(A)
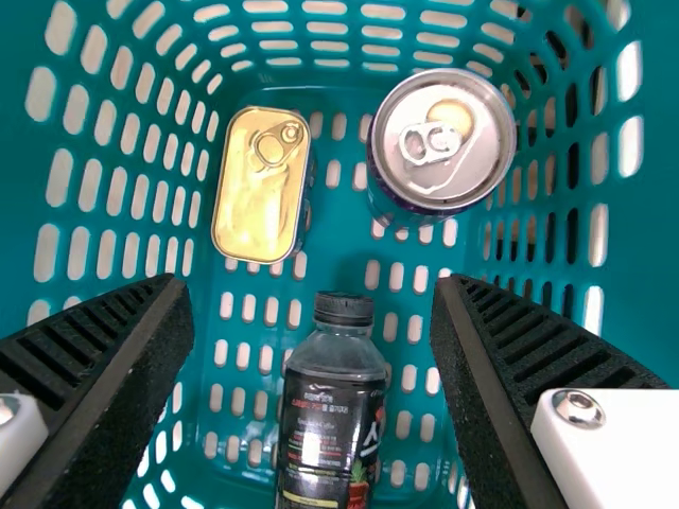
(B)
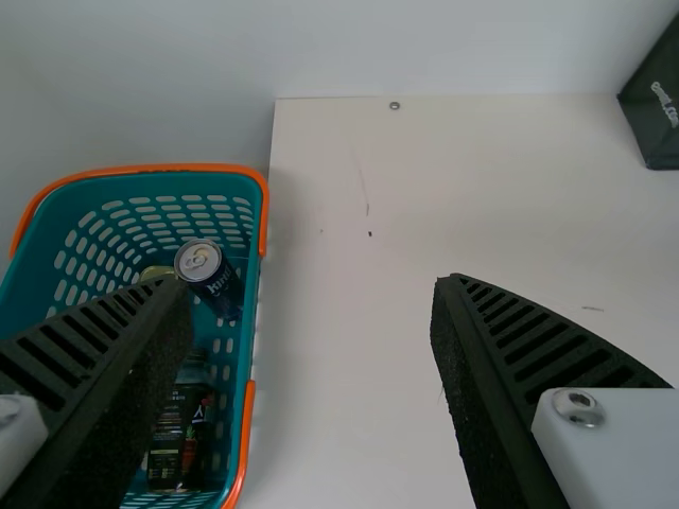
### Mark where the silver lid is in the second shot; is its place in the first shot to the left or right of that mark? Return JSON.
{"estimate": "right"}

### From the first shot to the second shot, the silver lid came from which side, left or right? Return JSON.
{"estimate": "right"}

